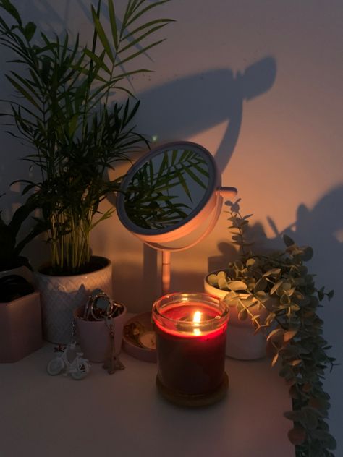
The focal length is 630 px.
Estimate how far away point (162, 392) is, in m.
0.774
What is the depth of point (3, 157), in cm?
100.0
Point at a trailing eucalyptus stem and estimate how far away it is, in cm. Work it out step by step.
Pixel: (286, 327)
Edge pixels: (238, 199), (329, 455)
Apparent size = sqrt((329 - 238)**2 + (455 - 199)**2) = 272 px
Physical size ~ 33.7 cm
Depth = focal length * physical size / apparent size = 630 * 33.7 / 272 = 78.1 cm
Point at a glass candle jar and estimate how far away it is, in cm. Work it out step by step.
Pixel: (190, 345)
Edge pixels: (189, 293), (190, 397)
Apparent size = sqrt((190 - 189)**2 + (397 - 293)**2) = 104 px
Physical size ~ 12.7 cm
Depth = focal length * physical size / apparent size = 630 * 12.7 / 104 = 76.9 cm
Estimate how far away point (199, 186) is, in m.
0.854
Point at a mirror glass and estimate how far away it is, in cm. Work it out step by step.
Pixel: (166, 187)
Edge pixels: (122, 222), (210, 154)
Apparent size = sqrt((210 - 122)**2 + (222 - 154)**2) = 111 px
Physical size ~ 15.5 cm
Depth = focal length * physical size / apparent size = 630 * 15.5 / 111 = 88.0 cm
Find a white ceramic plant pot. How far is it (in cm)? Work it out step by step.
Pixel: (69, 298)
Edge pixels: (43, 334), (106, 259)
Apparent size = sqrt((106 - 43)**2 + (334 - 259)**2) = 98 px
Physical size ~ 13.8 cm
Depth = focal length * physical size / apparent size = 630 * 13.8 / 98 = 88.7 cm
